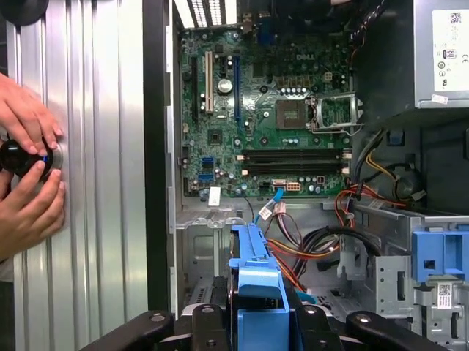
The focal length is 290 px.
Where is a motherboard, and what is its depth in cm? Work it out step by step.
Pixel: (250, 144)
Edge pixels: (266, 38), (266, 195)
Size in the image = 195 - 38 = 157 px
Physical size ≈ 22.6 cm
Distance = focal length × physical size / size in the image = 290 × 22.6 / 157 = 41.7 cm
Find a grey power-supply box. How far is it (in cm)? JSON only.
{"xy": [411, 63], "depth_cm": 27.9}
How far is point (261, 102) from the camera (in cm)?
41.6
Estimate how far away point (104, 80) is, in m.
0.440
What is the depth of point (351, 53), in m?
0.412
